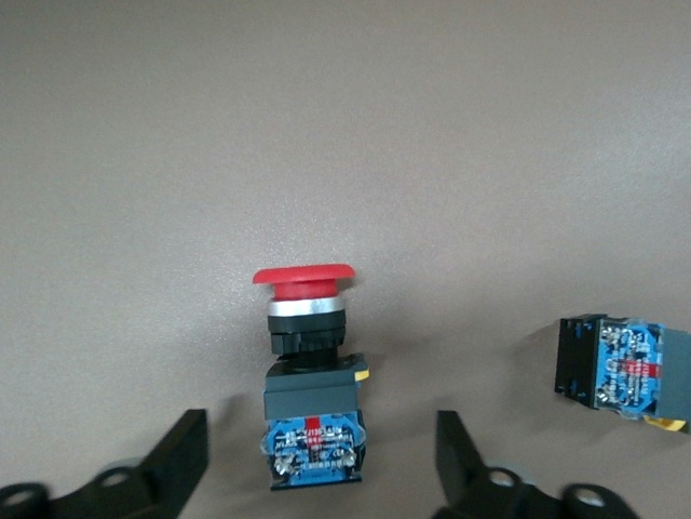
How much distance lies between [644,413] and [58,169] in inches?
10.07

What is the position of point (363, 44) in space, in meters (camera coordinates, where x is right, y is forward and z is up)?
(0.007, 0.190, 0.100)

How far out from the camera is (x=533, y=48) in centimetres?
19.3

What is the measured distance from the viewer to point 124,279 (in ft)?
0.588

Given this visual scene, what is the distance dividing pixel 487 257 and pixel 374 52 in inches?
4.18

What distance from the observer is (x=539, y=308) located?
0.186m

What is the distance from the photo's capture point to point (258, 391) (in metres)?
0.178

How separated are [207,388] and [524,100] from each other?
0.191 m

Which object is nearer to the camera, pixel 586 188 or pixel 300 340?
pixel 300 340

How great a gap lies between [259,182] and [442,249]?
0.086 m

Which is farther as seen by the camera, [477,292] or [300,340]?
[477,292]

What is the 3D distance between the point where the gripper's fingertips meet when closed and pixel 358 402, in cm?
2.1

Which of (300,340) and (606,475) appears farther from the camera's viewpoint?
(606,475)

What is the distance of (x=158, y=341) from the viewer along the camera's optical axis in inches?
6.99

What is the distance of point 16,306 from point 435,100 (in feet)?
0.666

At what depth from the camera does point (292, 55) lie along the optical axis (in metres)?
0.188

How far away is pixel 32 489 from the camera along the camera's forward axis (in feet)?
0.329

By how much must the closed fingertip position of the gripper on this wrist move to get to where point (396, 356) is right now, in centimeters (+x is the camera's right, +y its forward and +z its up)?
(3.1, 1.8, 2.2)

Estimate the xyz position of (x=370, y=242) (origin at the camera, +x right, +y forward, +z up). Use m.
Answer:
(0.010, 0.185, 0.009)

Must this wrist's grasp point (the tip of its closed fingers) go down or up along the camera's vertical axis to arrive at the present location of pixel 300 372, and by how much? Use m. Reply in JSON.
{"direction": "up", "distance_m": 0.024}

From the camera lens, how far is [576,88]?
0.634 ft

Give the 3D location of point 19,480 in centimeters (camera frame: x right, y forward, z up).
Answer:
(-13.5, 17.0, -8.8)

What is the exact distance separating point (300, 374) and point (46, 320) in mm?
115

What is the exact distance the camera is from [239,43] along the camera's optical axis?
186 millimetres

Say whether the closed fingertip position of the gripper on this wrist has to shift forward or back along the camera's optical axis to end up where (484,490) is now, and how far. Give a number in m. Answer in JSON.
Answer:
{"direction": "back", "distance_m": 0.062}
